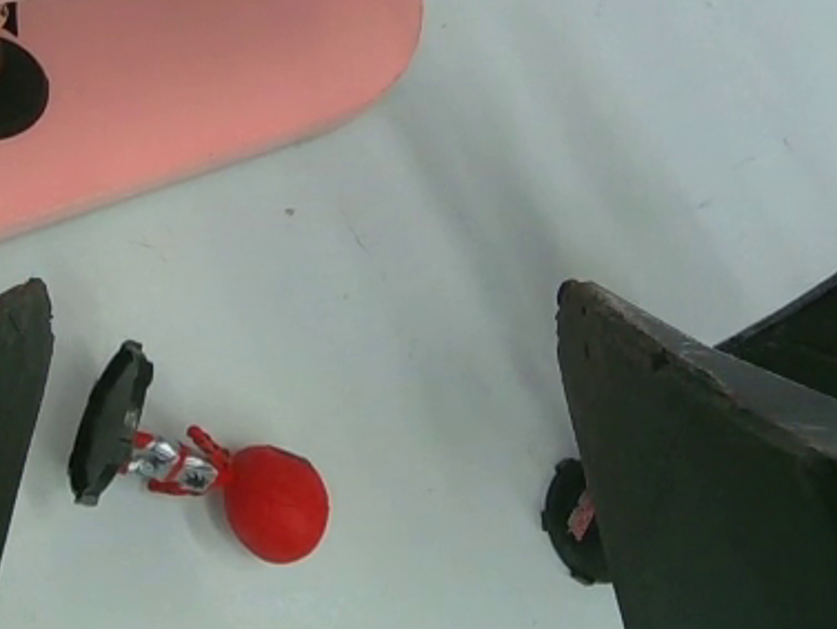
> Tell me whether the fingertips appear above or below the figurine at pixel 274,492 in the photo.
In the photo, the fingertips are above the figurine at pixel 274,492.
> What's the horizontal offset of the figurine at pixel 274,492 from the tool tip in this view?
Compared with the fingertips, the figurine at pixel 274,492 sits off to the side by 1.1 cm to the left.
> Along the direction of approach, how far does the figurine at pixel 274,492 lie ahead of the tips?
Moving straight along its axis, the tool tip reaches the level of the figurine at pixel 274,492 after 3.8 cm.
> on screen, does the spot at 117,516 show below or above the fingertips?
The spot at 117,516 appears below the fingertips in the picture.
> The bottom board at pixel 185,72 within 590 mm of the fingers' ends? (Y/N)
Y
